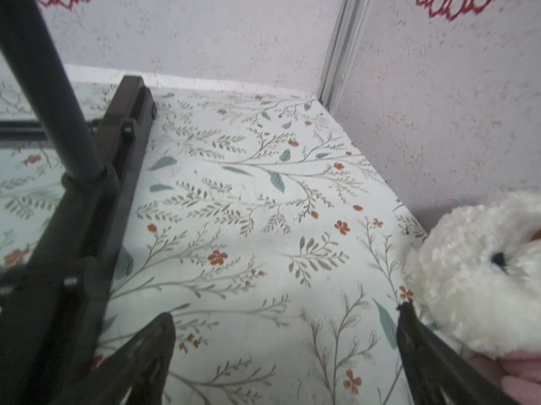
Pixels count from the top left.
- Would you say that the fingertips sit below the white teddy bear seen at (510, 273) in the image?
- Yes.
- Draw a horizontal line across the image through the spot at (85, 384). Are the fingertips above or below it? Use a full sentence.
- In the image, the fingertips are above the spot at (85, 384).
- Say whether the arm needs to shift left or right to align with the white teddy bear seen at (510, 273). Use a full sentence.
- The lateral correction needed for the white teddy bear seen at (510, 273) is to the right.
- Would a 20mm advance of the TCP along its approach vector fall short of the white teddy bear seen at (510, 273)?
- Yes
